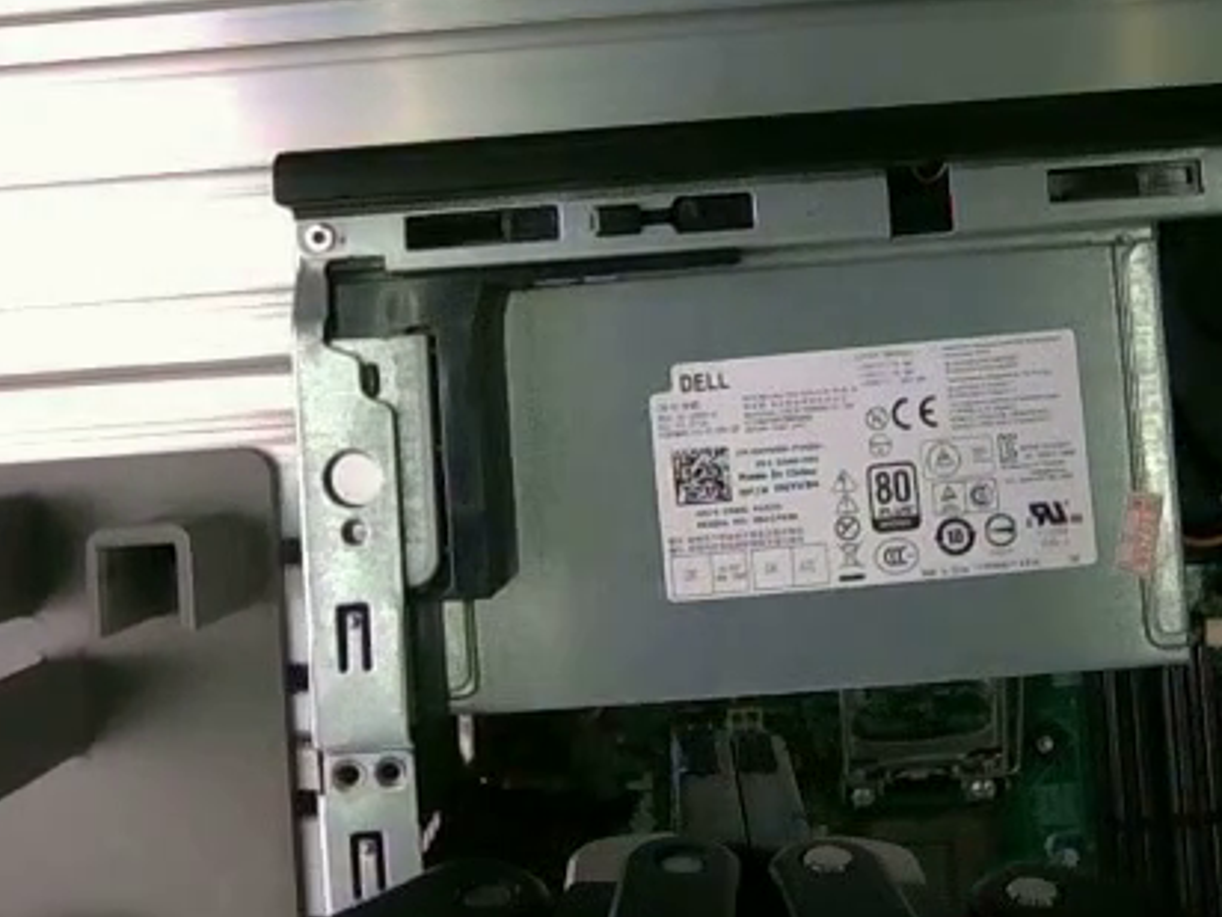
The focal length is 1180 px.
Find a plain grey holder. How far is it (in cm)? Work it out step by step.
Location: (194, 568)
Edge pixels: (87, 584), (264, 566)
Size in pixels = sqrt((264 - 87)**2 + (584 - 566)**2) = 178 px
True size ~ 5.3 cm
Distance from the camera = focal length * true size / size in pixels = 1180 * 5.3 / 178 = 35.1 cm
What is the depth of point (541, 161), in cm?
20.4
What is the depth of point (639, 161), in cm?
20.3
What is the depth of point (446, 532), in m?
0.201
